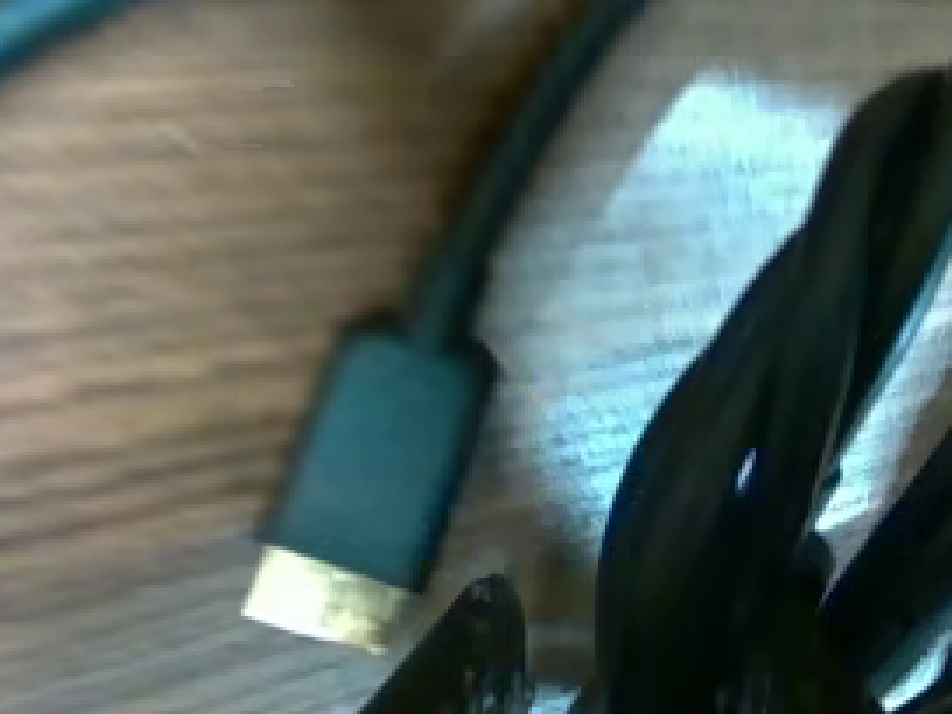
Q: How much is the width of the connector seen at 358,516 in metres?
A: roughly 0.015 m
Q: From this vantage point, how far off is the connector seen at 358,516 in metres?
A: roughly 0.104 m
Q: What is the longest measurement of the connector seen at 358,516 in metres?
A: roughly 0.029 m
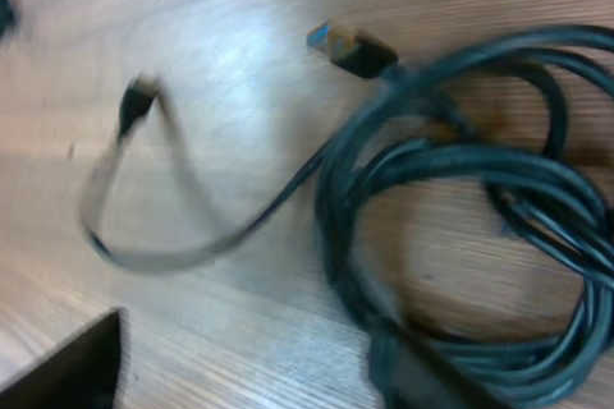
Q: From this vantage point, how far off is the connector seen at 356,51 in metres?
A: roughly 0.202 m
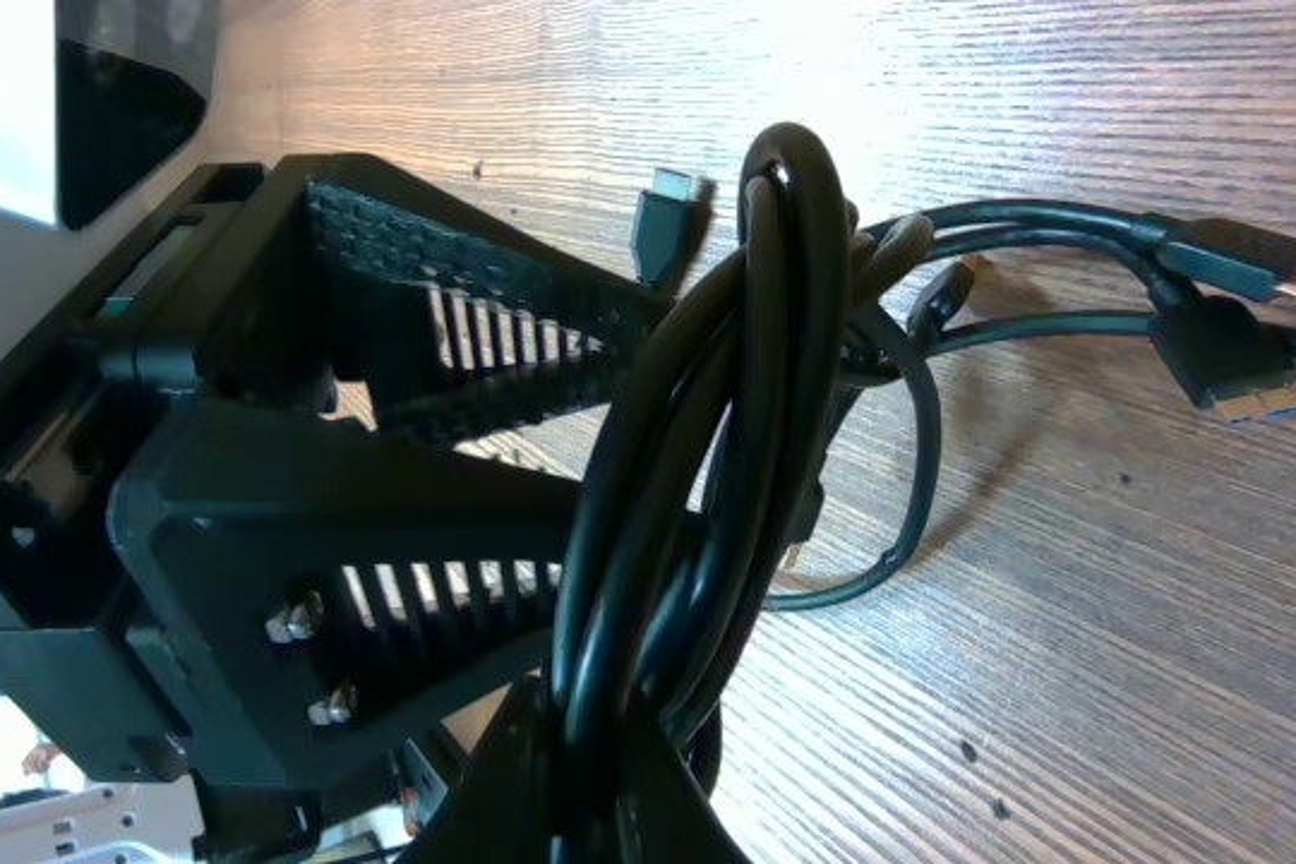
Q: From this vantage point, how far off is the connector seen at 1227,358 in metres?
A: roughly 0.141 m
